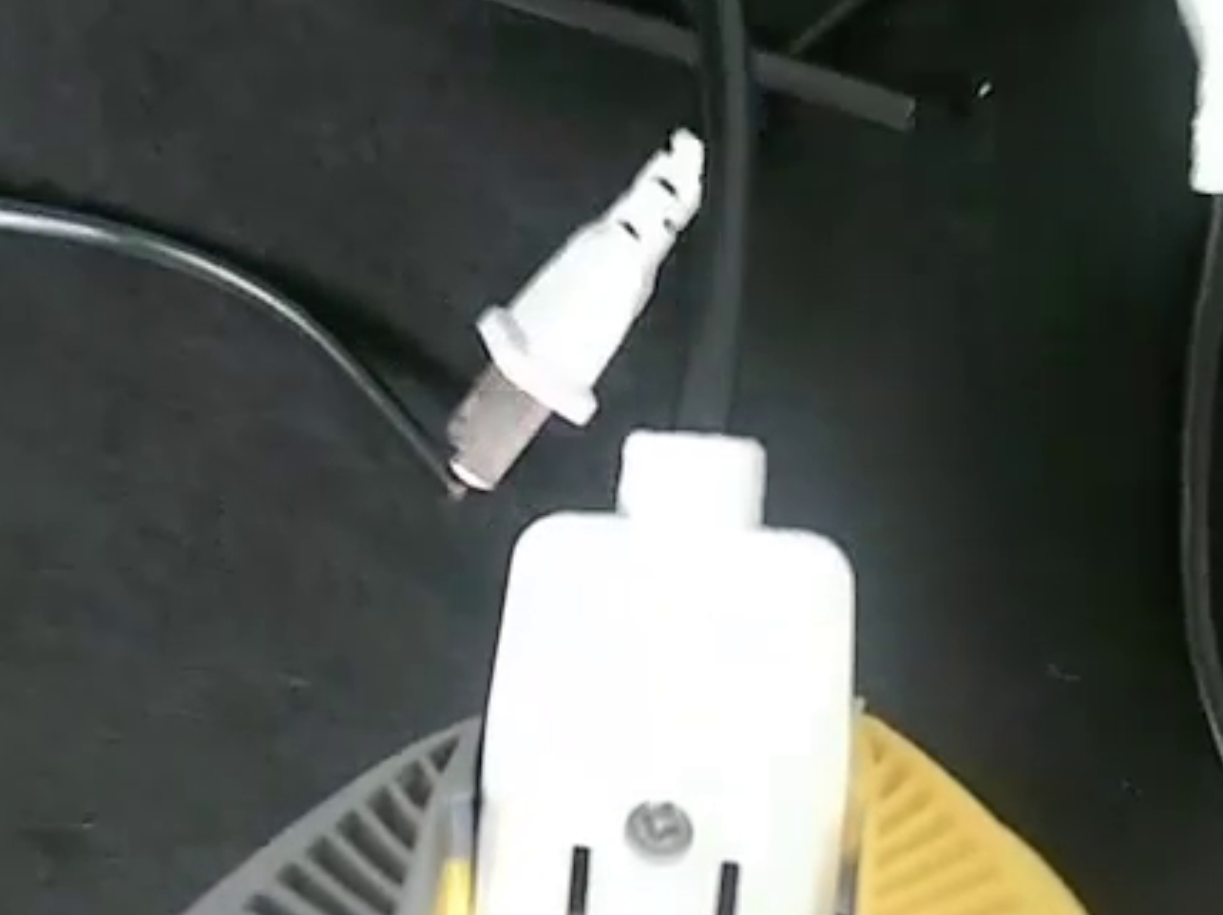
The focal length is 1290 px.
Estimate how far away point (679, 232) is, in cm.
17.6
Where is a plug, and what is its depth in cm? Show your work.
Location: (588, 317)
Edge pixels: (474, 488), (630, 180)
Size in the image = √((630 − 474)² + (488 − 180)²) = 345 px
Actual size ≈ 4.7 cm
Distance = focal length × actual size ÷ size in the image = 1290 × 4.7 ÷ 345 = 17.6 cm
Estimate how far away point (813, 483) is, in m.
0.193
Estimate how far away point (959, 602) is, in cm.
20.0
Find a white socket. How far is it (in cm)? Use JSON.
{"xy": [654, 856], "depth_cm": 11.6}
